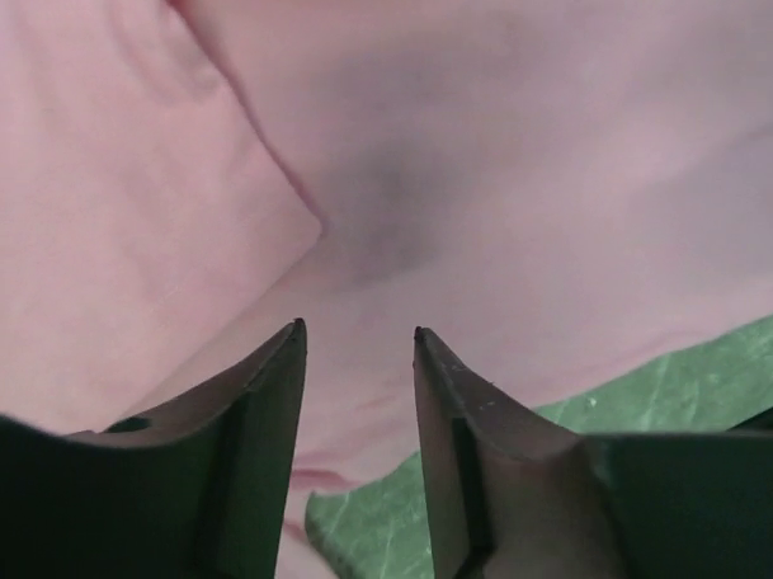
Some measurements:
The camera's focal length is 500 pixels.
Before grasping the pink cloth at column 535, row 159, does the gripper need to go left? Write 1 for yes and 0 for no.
0
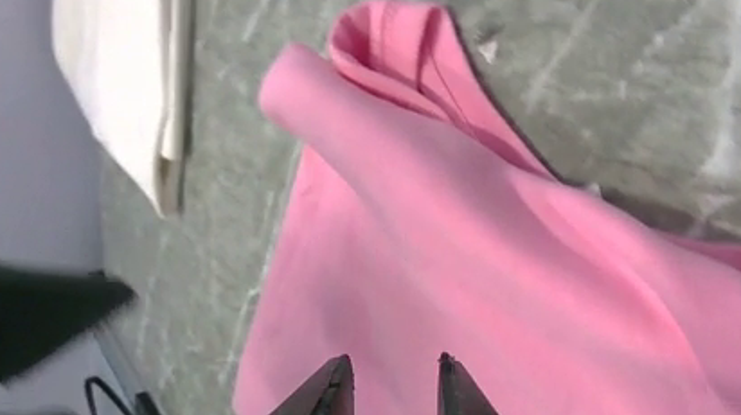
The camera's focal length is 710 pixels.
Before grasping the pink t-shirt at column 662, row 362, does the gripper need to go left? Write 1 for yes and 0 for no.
0
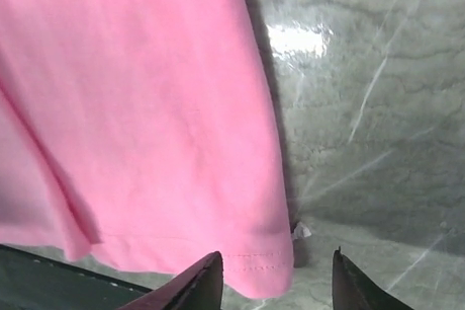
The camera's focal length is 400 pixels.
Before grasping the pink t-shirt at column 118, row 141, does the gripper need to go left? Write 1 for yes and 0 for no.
1
